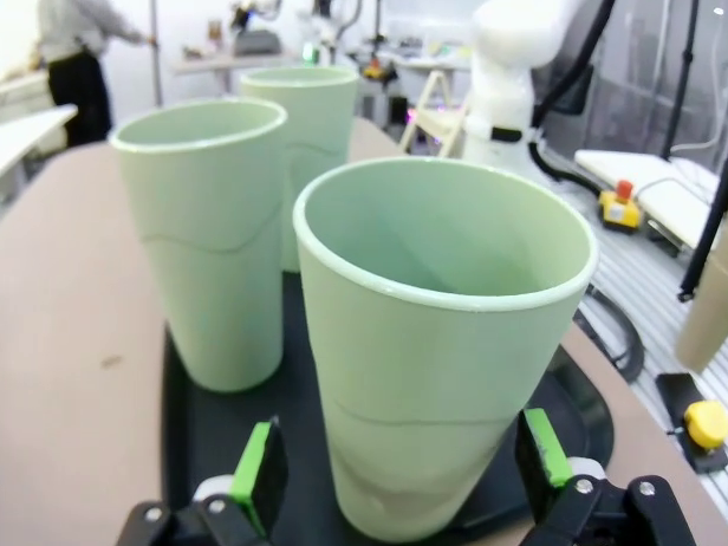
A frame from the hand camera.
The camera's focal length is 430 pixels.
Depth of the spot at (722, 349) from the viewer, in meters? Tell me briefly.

0.495 meters.

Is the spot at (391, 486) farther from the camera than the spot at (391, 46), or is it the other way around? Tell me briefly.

Looks like the spot at (391, 46).

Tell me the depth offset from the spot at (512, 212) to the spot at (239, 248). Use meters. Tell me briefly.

By about 0.052 meters.

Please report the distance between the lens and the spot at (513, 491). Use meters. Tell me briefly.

Roughly 0.202 meters from the viewpoint.

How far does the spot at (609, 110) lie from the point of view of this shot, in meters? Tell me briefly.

Estimated at 2.857 meters.

